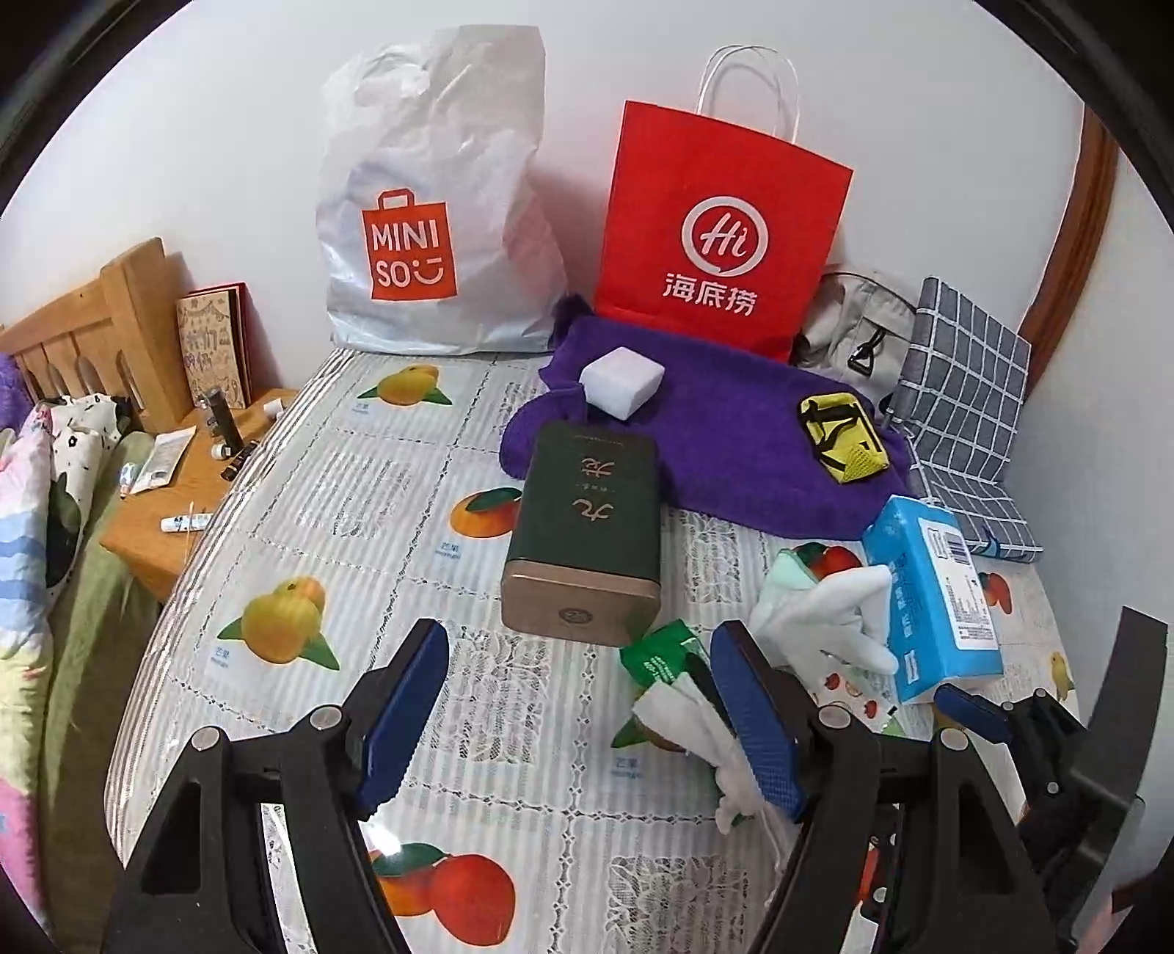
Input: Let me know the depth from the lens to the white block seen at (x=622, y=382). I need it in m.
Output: 0.358 meters
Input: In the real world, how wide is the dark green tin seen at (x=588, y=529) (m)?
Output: 0.076 meters
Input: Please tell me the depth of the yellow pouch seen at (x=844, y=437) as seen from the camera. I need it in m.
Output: 0.396 meters
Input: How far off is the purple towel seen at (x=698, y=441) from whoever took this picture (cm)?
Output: 38.5 centimeters
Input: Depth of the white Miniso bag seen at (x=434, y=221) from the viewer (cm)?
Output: 28.8 centimeters
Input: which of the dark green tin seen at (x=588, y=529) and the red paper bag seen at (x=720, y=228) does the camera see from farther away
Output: the red paper bag
